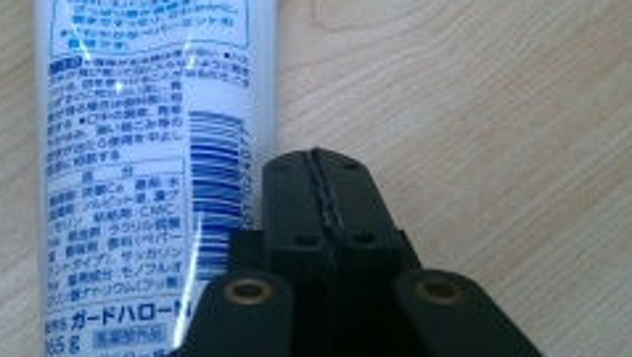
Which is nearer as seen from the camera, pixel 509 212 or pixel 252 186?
pixel 252 186

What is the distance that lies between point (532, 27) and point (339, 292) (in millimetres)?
104

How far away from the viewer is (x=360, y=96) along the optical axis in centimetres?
14.0

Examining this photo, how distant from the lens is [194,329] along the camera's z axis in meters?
0.07

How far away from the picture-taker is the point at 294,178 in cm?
9.6

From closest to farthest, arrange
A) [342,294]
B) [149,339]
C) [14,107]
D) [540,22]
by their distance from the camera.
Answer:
[342,294] → [149,339] → [14,107] → [540,22]

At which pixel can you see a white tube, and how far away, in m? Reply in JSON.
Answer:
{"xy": [144, 115], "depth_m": 0.111}

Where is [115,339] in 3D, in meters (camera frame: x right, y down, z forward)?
(-0.037, 0.030, 0.103)

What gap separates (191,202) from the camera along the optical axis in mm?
110

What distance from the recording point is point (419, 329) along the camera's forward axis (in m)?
0.07

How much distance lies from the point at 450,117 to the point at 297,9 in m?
0.05

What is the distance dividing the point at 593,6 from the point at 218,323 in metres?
0.14

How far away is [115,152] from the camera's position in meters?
0.11

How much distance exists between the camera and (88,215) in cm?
10.6

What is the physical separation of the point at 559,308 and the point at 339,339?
0.07 m

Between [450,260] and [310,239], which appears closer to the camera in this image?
[310,239]

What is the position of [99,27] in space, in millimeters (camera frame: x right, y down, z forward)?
(-45, -32, 115)

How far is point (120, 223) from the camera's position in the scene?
0.11 metres
